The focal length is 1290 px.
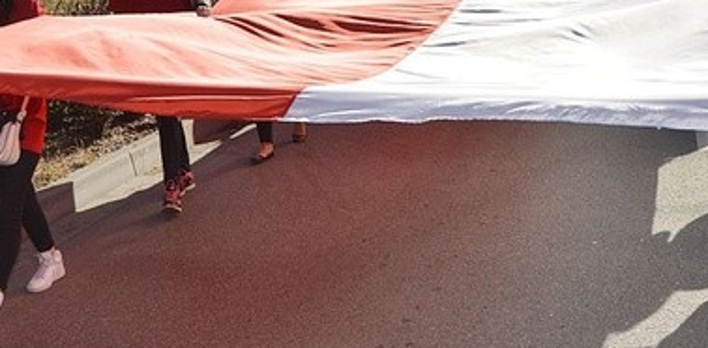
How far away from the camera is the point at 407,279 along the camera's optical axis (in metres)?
6.43

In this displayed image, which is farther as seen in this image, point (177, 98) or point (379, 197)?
point (379, 197)

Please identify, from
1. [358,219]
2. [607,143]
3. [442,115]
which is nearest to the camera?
[442,115]

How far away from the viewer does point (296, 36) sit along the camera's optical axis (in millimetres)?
6387

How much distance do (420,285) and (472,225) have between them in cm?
117

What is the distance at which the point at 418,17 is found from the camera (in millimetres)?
6915

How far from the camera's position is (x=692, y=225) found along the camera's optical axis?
7145 mm

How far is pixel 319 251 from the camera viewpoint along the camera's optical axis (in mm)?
7027

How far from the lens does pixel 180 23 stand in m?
6.38

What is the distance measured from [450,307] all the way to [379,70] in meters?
1.27

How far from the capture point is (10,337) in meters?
5.98

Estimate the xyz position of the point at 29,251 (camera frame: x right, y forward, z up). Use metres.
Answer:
(-1.86, 7.53, -0.45)

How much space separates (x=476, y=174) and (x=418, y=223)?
1349 mm

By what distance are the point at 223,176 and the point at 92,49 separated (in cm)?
376

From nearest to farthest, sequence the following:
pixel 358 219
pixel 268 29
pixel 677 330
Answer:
1. pixel 677 330
2. pixel 268 29
3. pixel 358 219

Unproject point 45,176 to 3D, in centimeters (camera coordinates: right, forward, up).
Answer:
(-211, 902, -2)

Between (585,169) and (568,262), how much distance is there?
2.33 meters

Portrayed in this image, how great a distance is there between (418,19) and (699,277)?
200cm

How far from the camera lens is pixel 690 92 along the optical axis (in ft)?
13.7

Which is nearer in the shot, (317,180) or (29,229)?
(29,229)

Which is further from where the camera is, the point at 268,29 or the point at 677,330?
the point at 268,29

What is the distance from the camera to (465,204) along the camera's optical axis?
25.9ft

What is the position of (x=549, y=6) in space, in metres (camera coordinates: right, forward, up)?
(1.06, 6.92, 0.91)
